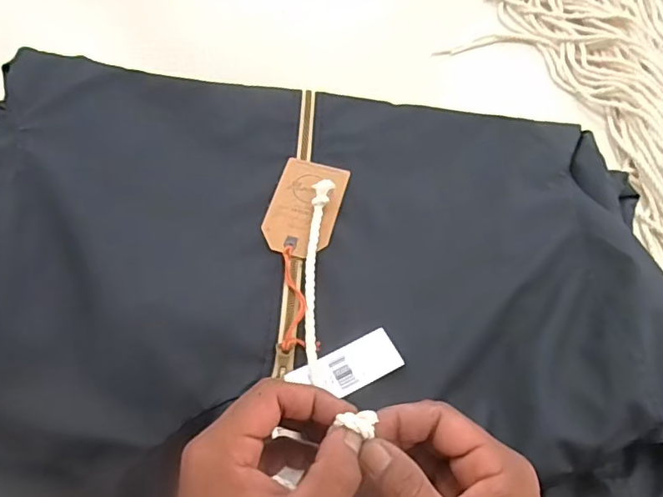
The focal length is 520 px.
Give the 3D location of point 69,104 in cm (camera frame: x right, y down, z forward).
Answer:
(-23.8, -13.1, 47.0)

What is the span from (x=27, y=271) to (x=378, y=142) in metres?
0.32

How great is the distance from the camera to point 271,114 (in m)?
0.51

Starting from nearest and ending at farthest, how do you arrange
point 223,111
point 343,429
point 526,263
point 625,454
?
point 343,429 < point 625,454 < point 526,263 < point 223,111

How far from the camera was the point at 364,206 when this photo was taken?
0.46 meters

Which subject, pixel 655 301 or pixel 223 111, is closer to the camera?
pixel 655 301

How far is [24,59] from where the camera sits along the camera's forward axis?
49.0 centimetres

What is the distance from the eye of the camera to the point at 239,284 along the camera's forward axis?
0.41 m

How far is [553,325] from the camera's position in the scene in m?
0.39

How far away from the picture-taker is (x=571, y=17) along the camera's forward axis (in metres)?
0.84

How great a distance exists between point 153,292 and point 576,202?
1.179ft

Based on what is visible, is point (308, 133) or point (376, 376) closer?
point (376, 376)

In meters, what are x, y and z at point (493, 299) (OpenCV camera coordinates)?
(0.126, 0.040, 0.414)

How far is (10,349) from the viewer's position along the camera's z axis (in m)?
0.35

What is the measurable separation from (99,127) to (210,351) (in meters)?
0.23

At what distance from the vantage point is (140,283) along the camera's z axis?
389 mm

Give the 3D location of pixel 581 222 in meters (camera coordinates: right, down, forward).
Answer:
(0.208, -0.022, 0.442)

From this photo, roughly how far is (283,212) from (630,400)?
0.947 feet

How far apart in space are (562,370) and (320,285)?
0.606ft

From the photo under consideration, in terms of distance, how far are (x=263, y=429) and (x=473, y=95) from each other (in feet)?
2.20

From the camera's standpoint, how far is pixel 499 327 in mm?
400

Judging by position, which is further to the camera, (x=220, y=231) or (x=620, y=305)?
(x=220, y=231)

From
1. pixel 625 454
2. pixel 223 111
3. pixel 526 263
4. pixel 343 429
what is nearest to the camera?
pixel 343 429
